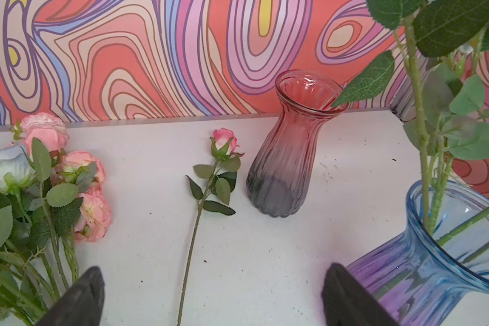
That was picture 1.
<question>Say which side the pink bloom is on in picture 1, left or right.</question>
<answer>Left.</answer>
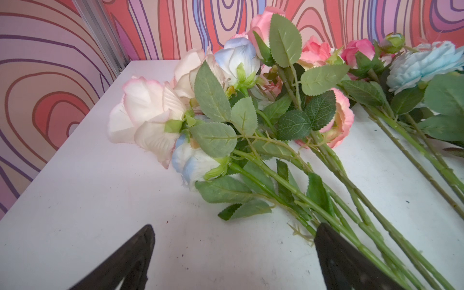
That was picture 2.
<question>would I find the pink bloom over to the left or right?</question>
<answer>Right.</answer>
